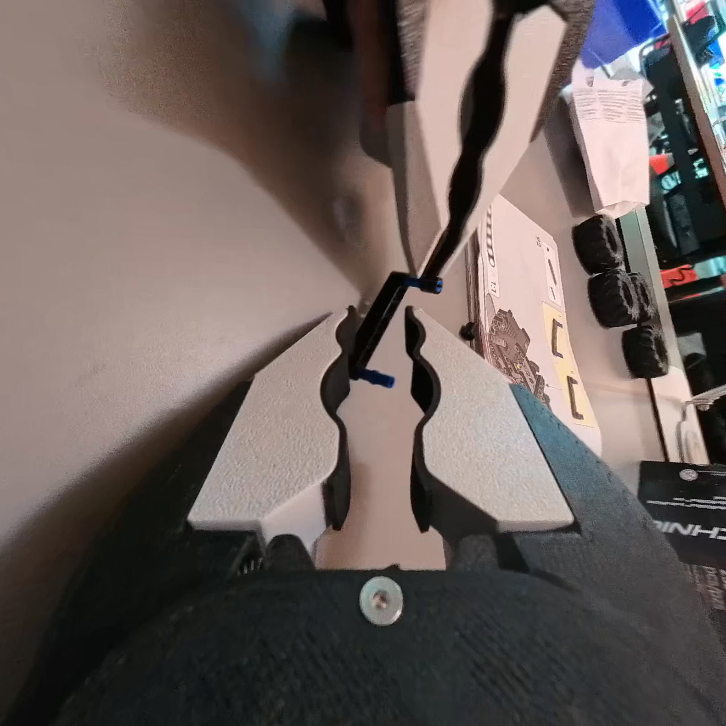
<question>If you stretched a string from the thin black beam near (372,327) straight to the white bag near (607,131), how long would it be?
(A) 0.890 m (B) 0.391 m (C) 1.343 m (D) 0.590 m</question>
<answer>B</answer>
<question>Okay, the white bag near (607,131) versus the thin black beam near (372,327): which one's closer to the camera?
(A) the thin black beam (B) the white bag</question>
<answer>A</answer>
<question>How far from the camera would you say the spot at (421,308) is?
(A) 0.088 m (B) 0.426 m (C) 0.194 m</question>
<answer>C</answer>
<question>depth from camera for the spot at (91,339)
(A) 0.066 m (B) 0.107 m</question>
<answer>B</answer>
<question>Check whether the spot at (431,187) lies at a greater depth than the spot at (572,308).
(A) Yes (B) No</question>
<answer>B</answer>
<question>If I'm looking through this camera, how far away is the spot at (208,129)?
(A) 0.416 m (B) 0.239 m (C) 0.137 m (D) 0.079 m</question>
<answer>C</answer>
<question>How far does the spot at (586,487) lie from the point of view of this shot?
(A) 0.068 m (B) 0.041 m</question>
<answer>A</answer>
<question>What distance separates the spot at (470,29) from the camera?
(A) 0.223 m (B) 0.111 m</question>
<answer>B</answer>
